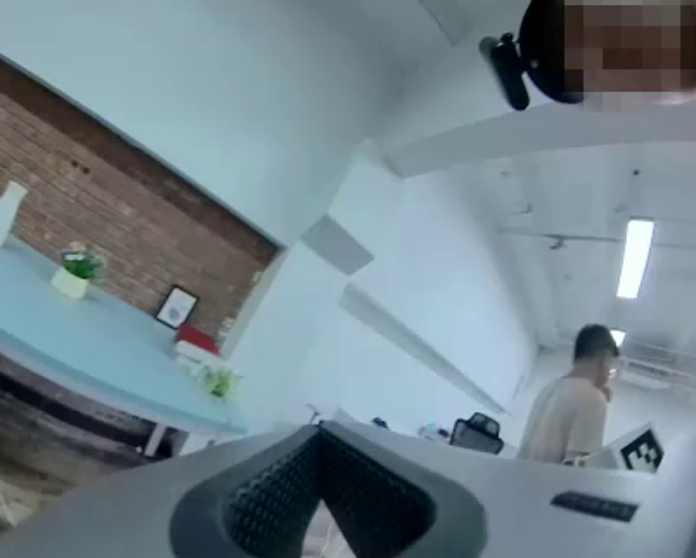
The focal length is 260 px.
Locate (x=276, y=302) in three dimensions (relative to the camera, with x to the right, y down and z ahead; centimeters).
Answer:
(-37.6, 12.2, 132.5)

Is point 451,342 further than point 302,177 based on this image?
Yes

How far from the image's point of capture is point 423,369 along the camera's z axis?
2620mm

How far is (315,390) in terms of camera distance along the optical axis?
1.796 metres

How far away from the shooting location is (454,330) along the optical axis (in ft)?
8.384

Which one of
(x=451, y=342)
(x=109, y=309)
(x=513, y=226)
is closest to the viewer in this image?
(x=109, y=309)

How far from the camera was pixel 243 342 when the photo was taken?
123.0 cm

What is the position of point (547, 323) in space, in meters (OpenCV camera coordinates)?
(3.769, 0.778, 4.301)

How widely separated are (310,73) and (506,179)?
6.701ft

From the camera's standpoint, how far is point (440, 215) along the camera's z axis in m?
2.241

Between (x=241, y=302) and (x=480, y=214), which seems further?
(x=480, y=214)

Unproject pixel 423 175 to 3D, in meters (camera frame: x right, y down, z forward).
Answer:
(0.628, -0.848, 2.068)

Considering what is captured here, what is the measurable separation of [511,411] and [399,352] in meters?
4.139

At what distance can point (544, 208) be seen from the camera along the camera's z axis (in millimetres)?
2406

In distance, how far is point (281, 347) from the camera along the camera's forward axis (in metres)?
1.364

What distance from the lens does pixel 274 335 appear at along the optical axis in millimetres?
1332

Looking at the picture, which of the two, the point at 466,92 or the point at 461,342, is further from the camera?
the point at 461,342

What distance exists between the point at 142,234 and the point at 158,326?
467 millimetres

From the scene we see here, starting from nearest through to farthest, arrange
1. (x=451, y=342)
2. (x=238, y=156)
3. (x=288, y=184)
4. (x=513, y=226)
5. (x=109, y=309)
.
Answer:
(x=109, y=309)
(x=238, y=156)
(x=288, y=184)
(x=451, y=342)
(x=513, y=226)

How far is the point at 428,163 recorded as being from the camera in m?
1.407

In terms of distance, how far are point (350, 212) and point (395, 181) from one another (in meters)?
0.424

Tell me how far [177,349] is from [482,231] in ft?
9.805

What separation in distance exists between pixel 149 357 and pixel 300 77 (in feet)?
5.410
